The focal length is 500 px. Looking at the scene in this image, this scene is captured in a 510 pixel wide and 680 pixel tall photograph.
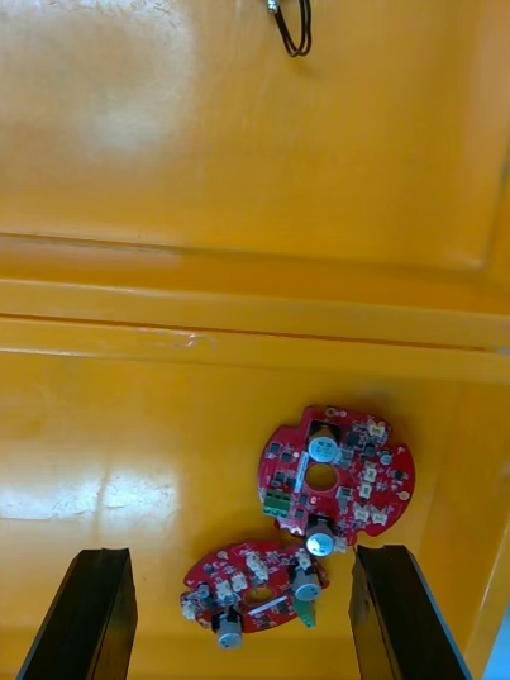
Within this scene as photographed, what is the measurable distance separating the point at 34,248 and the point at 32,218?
0.02 metres

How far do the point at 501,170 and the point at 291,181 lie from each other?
106 mm

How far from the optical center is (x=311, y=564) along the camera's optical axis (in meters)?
0.31

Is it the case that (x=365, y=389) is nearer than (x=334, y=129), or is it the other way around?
(x=334, y=129)

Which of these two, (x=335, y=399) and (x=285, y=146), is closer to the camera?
(x=285, y=146)

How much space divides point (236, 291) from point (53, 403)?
0.14 meters

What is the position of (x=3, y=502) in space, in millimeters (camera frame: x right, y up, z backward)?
(-151, -97, -296)

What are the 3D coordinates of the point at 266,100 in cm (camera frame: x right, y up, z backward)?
(0.5, 11.2, -22.9)

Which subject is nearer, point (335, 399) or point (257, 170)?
point (257, 170)

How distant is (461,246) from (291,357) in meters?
0.12

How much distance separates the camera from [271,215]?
24.8 cm

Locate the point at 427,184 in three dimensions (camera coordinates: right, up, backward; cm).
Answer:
(8.6, 7.8, -24.7)

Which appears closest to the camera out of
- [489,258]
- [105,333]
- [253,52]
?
[105,333]

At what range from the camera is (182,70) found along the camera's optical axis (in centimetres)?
22.3

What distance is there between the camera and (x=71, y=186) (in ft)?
0.78

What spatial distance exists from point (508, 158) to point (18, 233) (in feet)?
0.81

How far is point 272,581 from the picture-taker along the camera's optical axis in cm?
31.8

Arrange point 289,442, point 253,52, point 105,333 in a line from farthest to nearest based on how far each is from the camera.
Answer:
point 289,442, point 253,52, point 105,333

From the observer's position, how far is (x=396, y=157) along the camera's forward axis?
242mm

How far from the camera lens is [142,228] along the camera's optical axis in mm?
246

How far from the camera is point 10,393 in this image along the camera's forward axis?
272 mm

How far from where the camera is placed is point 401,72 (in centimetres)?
22.8

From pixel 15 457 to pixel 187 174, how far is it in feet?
0.62
